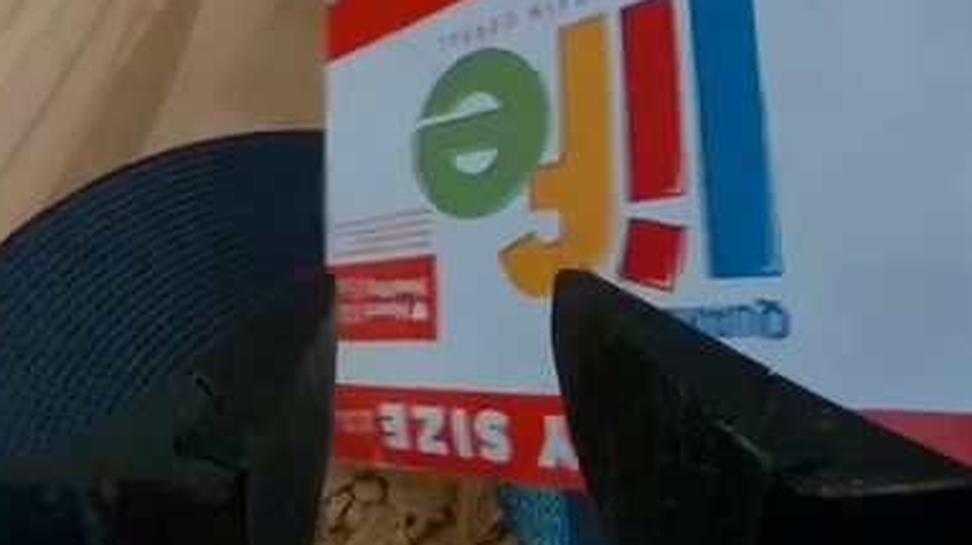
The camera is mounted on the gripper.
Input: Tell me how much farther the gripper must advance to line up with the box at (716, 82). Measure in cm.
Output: Approximately 8.3 centimeters.
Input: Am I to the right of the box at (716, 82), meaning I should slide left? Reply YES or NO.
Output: NO.
